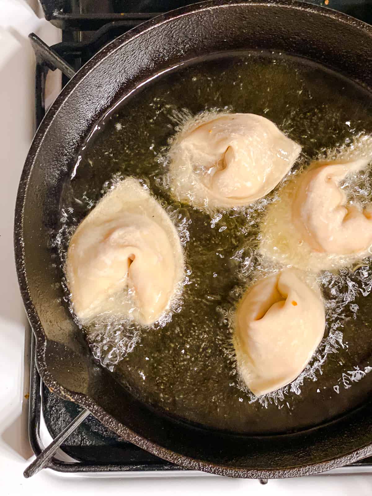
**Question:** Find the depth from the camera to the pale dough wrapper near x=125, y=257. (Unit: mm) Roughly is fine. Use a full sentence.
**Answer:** Along the camera's viewing axis, the pale dough wrapper near x=125, y=257 is 346 mm out.

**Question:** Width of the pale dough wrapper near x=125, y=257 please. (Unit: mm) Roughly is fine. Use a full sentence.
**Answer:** To grasp the pale dough wrapper near x=125, y=257, the gripper must open about 73 mm.

